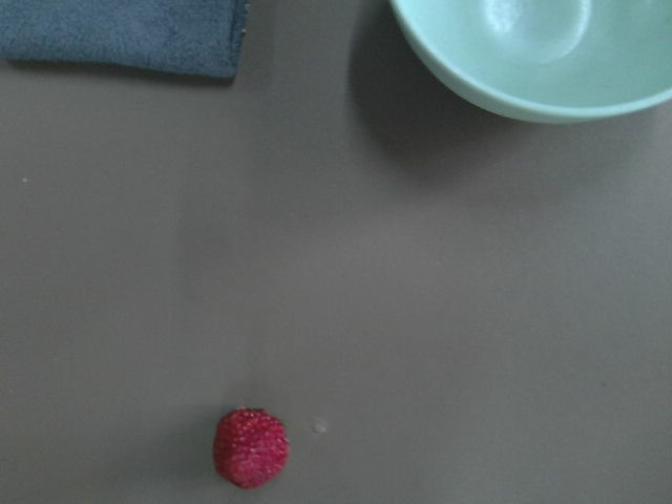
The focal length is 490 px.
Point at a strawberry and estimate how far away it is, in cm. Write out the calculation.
Location: (251, 448)
Edge pixels: (213, 448), (289, 448)
Size in pixels = 289 - 213 = 76 px
Actual size ≈ 3.2 cm
Distance = focal length · actual size / size in pixels = 490 · 3.2 / 76 = 20.6 cm
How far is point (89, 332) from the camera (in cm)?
22.2
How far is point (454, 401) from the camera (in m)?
0.212
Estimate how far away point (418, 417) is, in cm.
21.3
